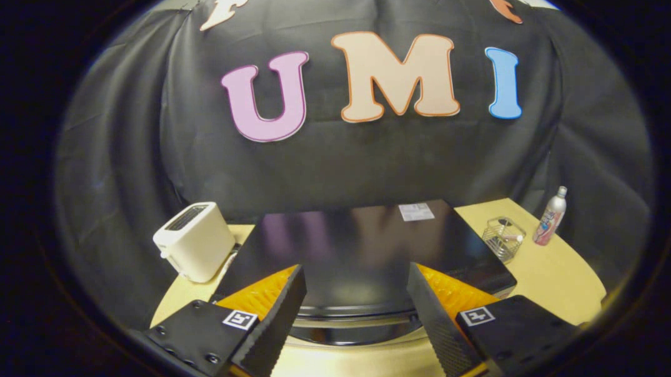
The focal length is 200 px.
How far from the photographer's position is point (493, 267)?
15.8 cm

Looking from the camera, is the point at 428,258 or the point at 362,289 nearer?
the point at 362,289

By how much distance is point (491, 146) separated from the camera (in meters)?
0.531

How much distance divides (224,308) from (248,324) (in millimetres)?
19

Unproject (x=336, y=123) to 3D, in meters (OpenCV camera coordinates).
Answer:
(-0.001, -0.213, 0.558)

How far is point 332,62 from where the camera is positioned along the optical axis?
0.477m

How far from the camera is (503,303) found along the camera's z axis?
55mm

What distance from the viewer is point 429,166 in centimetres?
58.8

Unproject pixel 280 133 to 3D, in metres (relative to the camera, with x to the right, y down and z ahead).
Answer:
(-0.169, -0.191, 0.588)

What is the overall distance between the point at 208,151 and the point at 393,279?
74.5cm

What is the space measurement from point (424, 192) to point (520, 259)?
39.7cm

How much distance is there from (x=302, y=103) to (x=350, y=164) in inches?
9.98

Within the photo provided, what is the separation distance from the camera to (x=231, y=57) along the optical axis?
19.01 inches

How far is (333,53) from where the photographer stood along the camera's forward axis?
1.517 feet

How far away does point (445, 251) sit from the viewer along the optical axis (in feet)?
0.669

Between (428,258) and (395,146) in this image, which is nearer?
(428,258)

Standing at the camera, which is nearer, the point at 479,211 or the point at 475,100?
the point at 475,100
